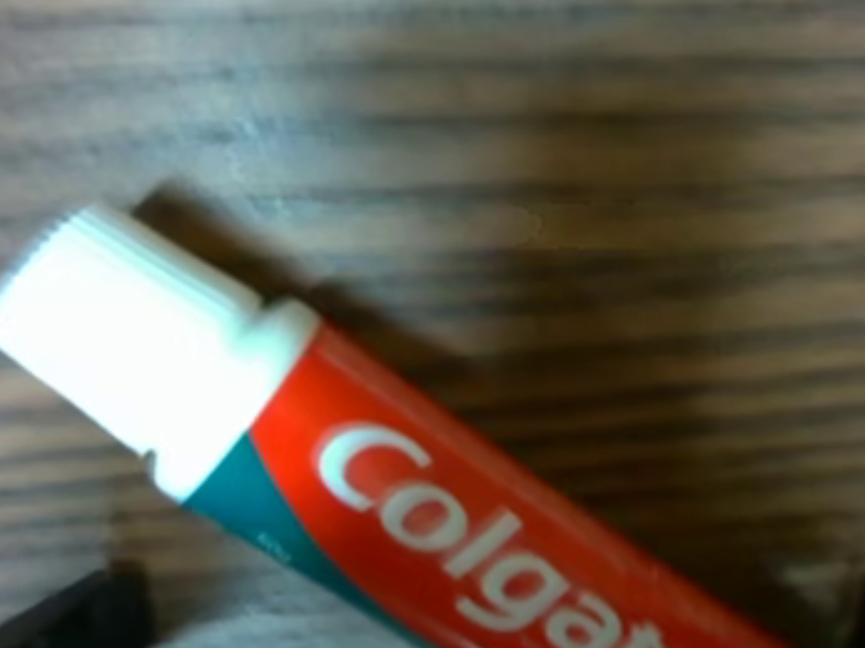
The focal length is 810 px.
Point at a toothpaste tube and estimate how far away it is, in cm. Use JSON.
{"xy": [290, 437], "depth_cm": 7.1}
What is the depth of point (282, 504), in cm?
7.2
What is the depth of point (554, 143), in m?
0.083
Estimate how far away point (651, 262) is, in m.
0.087
